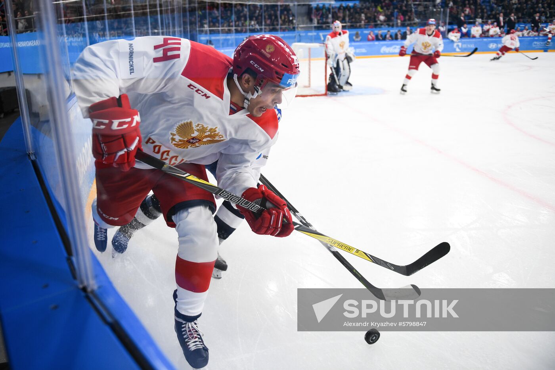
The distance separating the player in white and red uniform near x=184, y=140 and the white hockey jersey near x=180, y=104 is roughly 0.20 m.
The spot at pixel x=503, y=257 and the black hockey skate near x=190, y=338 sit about 1.83 m from each other.
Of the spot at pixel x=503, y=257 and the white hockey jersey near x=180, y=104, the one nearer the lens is the white hockey jersey near x=180, y=104.
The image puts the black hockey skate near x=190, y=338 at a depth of 2.19 m.
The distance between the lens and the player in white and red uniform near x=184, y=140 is 2.31 m.
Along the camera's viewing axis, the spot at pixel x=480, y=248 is 3.09 m out.
